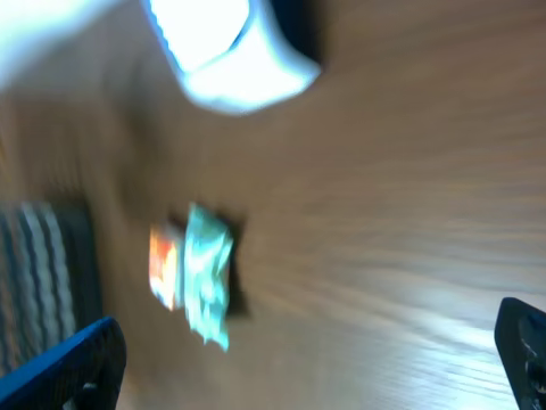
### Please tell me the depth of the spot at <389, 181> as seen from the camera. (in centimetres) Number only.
25.1

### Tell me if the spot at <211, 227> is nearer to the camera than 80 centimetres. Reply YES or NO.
YES.

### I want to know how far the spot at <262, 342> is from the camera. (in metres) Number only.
0.364

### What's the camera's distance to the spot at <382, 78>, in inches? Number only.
9.6

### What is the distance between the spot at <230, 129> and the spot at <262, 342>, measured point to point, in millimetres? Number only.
208

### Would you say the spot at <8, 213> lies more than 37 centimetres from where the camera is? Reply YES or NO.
YES.

